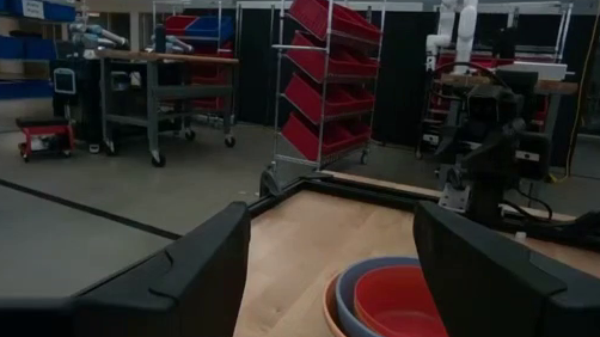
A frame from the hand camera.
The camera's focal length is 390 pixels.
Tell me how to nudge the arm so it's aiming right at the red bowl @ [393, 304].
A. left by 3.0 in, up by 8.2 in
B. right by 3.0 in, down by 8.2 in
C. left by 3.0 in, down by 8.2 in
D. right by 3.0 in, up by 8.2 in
B. right by 3.0 in, down by 8.2 in
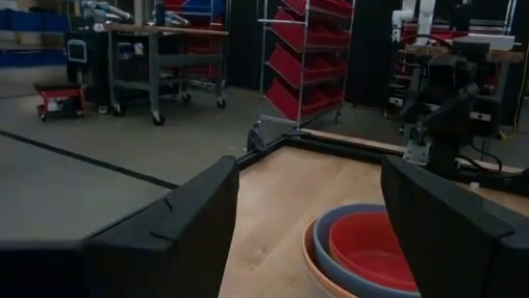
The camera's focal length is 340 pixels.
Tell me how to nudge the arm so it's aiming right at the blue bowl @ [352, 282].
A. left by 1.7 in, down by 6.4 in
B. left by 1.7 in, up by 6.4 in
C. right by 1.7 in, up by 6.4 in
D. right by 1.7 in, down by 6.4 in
D. right by 1.7 in, down by 6.4 in
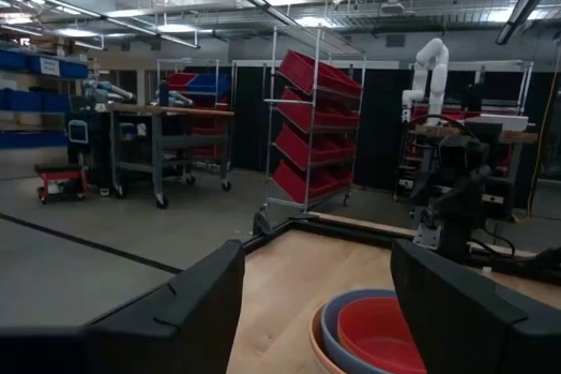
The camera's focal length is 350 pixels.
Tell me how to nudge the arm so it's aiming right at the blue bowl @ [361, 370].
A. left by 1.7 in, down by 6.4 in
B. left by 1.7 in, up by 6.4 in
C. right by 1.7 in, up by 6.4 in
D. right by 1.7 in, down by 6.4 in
D. right by 1.7 in, down by 6.4 in
